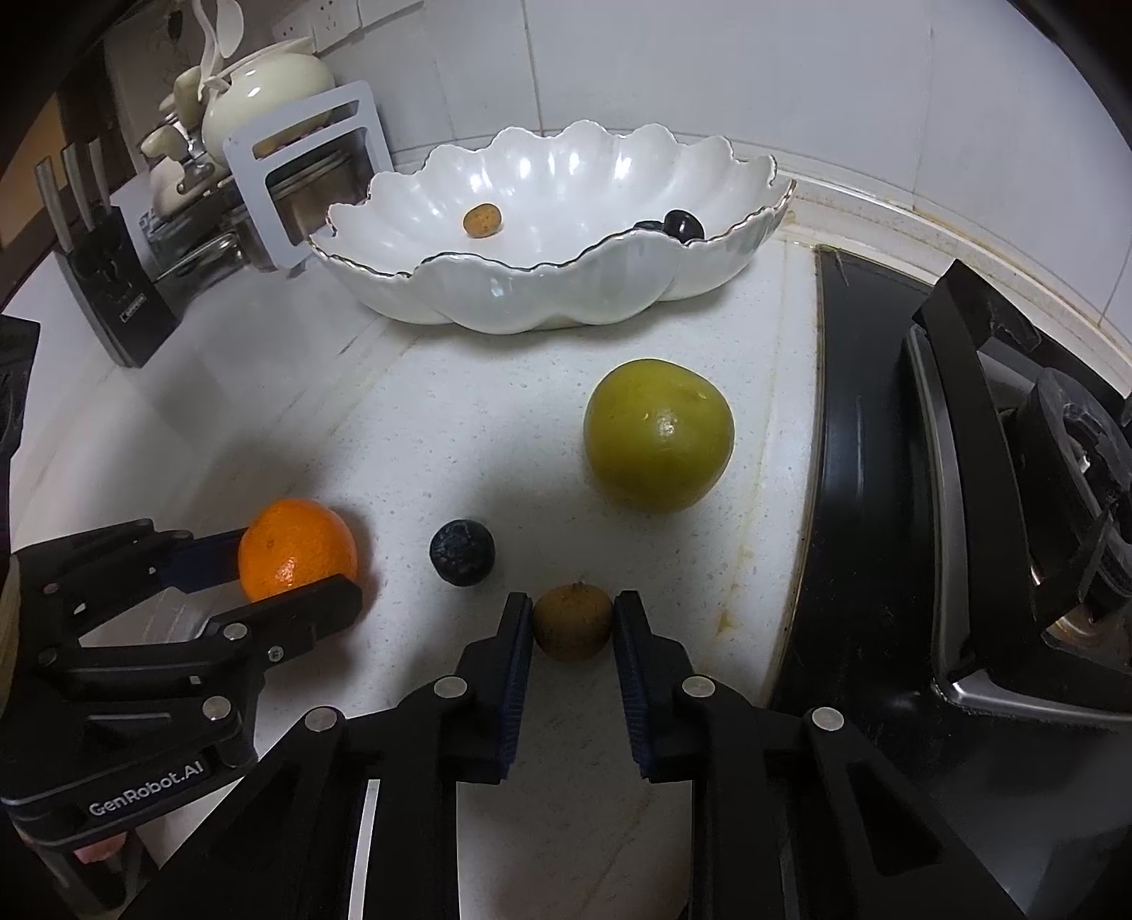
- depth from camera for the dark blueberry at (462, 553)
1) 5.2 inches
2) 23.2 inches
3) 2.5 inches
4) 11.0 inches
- 1) 5.2 inches
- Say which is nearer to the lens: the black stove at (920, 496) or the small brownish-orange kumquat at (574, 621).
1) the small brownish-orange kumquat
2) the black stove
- 1) the small brownish-orange kumquat
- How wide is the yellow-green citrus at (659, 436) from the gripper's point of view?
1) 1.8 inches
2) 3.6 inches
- 1) 1.8 inches
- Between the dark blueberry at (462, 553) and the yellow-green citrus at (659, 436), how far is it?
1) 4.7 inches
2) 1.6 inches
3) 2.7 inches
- 3) 2.7 inches
